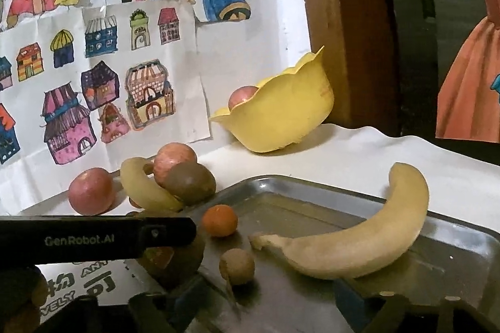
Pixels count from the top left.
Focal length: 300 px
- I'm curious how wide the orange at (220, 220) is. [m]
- ~0.036 metres.
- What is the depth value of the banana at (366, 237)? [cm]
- ~19.7 centimetres.
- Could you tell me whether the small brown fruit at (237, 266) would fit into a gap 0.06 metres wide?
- Yep.
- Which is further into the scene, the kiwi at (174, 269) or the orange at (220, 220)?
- The orange.
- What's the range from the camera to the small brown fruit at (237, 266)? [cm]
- ~20.6 centimetres.
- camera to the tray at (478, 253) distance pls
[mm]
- ~192 millimetres.
